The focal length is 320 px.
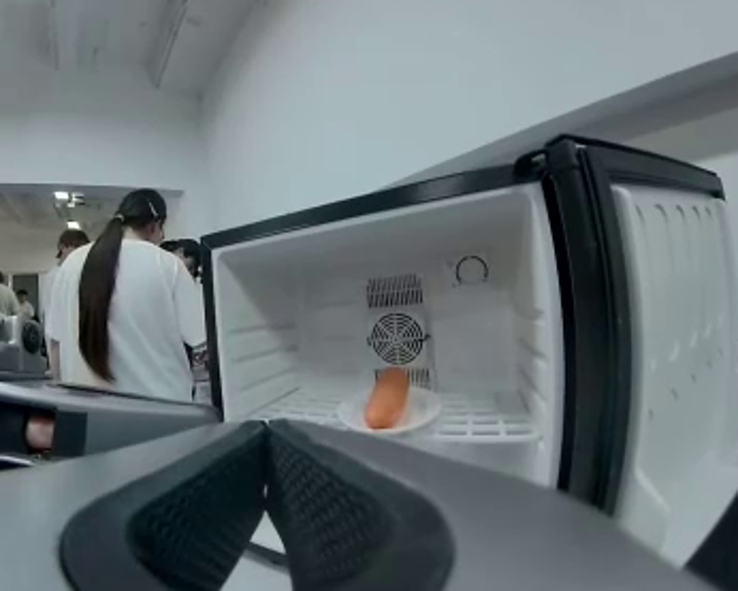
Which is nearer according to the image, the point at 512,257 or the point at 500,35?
the point at 512,257

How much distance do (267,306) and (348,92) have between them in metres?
1.15

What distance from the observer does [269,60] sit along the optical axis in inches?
63.85

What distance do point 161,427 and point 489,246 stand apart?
47.9 centimetres

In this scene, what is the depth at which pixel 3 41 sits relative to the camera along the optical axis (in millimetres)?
970

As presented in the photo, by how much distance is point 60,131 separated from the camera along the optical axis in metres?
1.57

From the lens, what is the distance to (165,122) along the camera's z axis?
225.0 centimetres

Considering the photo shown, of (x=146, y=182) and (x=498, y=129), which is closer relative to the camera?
(x=498, y=129)

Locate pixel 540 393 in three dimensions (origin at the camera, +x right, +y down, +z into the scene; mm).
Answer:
(174, 96, 322)

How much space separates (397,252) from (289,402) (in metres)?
0.30

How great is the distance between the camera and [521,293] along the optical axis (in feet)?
1.31

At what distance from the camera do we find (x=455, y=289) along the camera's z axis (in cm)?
51.7

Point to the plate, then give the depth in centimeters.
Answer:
[410,414], 41.9 centimeters

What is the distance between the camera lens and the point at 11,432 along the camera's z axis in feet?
0.23

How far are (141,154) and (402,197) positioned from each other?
2.86 metres

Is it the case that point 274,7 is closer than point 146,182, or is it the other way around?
point 274,7

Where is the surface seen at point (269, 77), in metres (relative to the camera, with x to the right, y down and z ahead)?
(-0.524, -1.325, 1.640)

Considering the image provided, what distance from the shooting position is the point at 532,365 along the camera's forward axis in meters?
0.36
